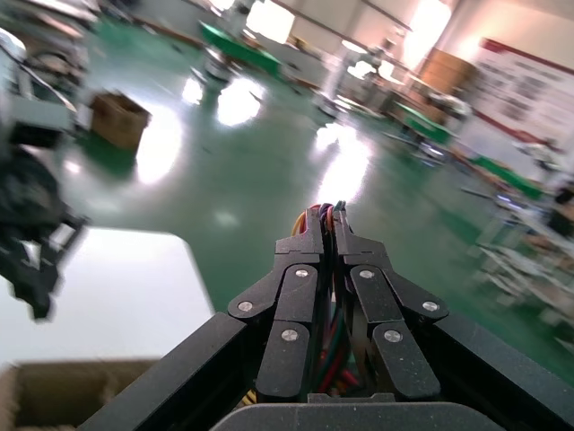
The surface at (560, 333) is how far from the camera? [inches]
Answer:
141.9
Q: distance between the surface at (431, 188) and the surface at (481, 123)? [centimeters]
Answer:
171.5
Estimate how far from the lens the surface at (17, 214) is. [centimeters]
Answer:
39.2
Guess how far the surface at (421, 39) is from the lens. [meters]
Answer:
7.218
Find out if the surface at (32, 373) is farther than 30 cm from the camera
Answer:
Yes
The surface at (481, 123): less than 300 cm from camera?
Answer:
No
